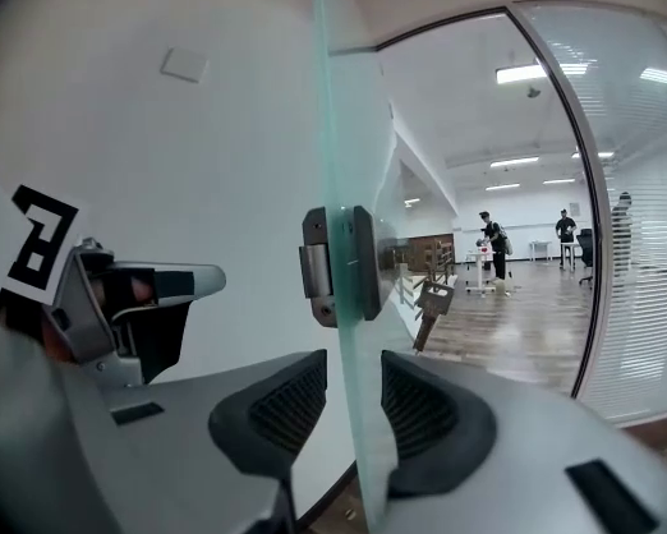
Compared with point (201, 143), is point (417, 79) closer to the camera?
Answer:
no
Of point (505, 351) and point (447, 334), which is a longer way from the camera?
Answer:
point (447, 334)
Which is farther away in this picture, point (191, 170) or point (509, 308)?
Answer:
point (509, 308)
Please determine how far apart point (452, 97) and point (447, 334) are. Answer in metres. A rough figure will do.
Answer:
3.5 meters
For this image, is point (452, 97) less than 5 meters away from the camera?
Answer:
yes
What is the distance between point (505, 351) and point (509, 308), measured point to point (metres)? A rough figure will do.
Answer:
1.2 meters
